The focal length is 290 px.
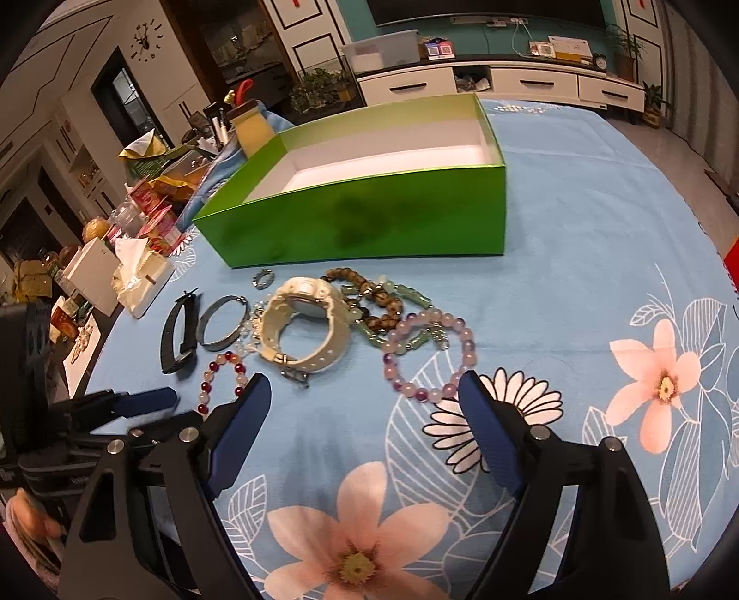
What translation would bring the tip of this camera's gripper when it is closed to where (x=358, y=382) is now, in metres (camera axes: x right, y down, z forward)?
(-0.005, 0.013, 0.038)

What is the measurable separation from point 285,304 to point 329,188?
3.40 inches

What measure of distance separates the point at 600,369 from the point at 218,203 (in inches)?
14.13

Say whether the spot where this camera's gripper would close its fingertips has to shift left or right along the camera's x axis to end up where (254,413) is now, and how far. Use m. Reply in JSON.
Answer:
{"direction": "left", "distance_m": 0.043}

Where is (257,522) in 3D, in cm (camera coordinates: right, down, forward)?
(-6.6, 13.5, 12.4)

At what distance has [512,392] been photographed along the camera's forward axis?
5.28 inches

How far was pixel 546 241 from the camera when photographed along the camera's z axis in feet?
0.61

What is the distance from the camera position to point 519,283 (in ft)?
0.57

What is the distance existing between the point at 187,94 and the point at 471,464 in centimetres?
313.7

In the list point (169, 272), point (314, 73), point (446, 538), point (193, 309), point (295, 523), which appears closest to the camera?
point (446, 538)

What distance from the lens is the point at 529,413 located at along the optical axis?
0.12 m

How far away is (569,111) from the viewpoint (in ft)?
1.08

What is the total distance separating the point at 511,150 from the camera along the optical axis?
0.28 m

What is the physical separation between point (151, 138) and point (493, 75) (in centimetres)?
175.6

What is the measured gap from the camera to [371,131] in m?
0.32

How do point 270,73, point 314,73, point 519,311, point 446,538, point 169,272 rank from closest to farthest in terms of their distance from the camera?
point 446,538, point 519,311, point 169,272, point 314,73, point 270,73

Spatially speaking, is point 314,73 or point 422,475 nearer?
point 422,475

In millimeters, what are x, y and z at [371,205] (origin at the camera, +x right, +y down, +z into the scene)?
(4, -63, 183)

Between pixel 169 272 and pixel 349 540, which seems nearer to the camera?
pixel 349 540

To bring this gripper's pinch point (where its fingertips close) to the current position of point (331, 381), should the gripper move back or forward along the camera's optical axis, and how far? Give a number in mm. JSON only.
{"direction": "forward", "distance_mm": 44}

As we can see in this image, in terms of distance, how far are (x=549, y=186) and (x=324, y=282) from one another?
23.6 cm

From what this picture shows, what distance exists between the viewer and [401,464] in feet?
0.43

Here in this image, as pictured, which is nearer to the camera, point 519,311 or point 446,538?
point 446,538

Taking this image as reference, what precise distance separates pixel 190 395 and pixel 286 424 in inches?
4.12

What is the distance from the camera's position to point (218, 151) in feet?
1.55

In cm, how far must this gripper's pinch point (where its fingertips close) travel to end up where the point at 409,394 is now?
3.7

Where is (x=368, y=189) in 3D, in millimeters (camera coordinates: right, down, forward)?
(2, -71, 174)
